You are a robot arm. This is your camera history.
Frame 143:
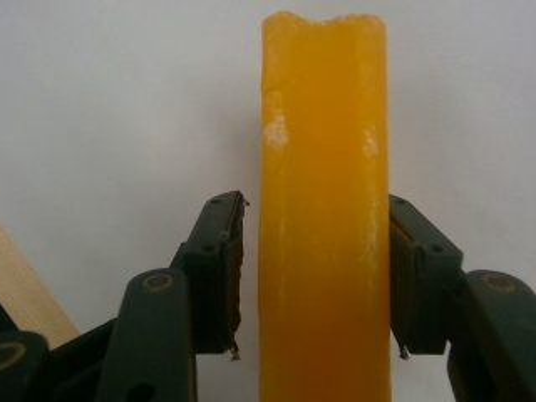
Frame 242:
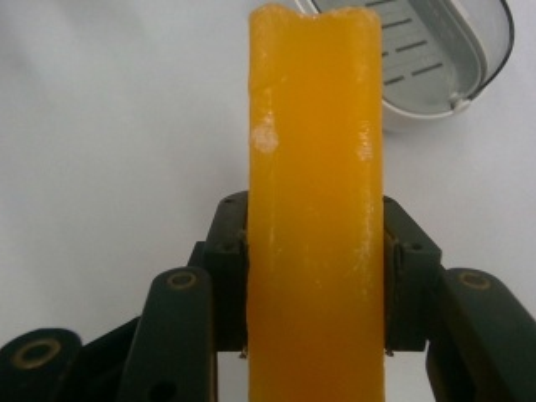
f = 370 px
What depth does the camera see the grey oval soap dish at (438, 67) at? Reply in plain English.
The depth is 7.9 inches.
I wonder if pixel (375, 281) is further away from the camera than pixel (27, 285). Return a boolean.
false
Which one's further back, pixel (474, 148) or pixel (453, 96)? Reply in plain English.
Pixel (474, 148) is more distant.
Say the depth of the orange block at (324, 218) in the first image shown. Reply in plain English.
3.0 inches from the camera.
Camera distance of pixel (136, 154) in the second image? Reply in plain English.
Maybe 8.8 inches.
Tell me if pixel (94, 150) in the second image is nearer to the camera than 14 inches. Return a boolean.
true
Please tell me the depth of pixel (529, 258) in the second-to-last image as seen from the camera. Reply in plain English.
5.4 inches, roughly.
